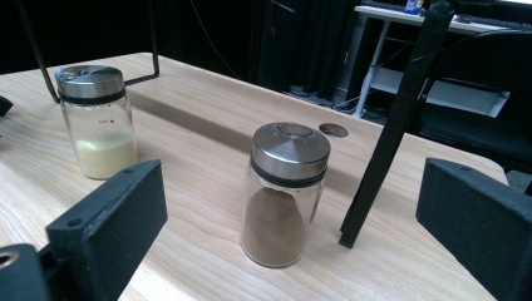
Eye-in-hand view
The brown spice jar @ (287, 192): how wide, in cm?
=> About 6 cm
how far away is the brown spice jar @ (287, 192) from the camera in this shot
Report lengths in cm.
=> About 18 cm
